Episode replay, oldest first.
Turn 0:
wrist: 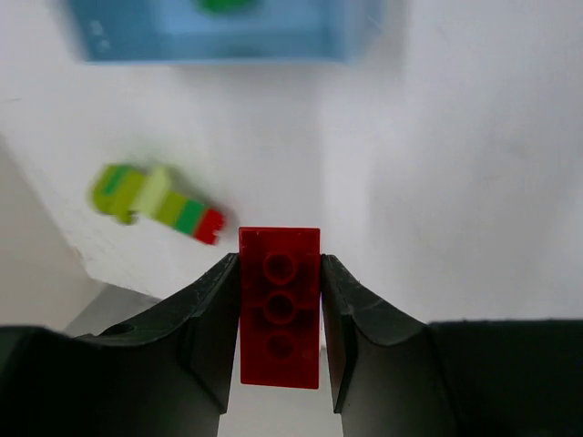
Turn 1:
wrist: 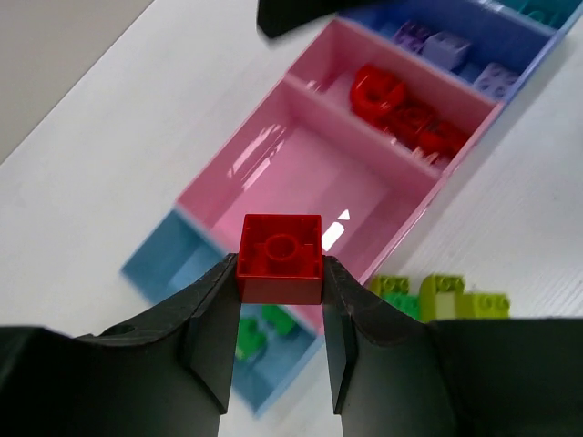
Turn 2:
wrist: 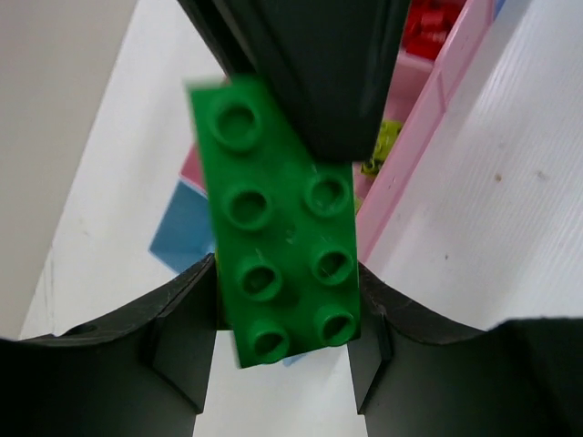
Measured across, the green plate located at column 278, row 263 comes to three centimetres.
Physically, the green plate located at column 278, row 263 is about six centimetres in length.
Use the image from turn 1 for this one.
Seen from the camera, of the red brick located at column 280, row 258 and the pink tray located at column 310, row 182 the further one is the pink tray.
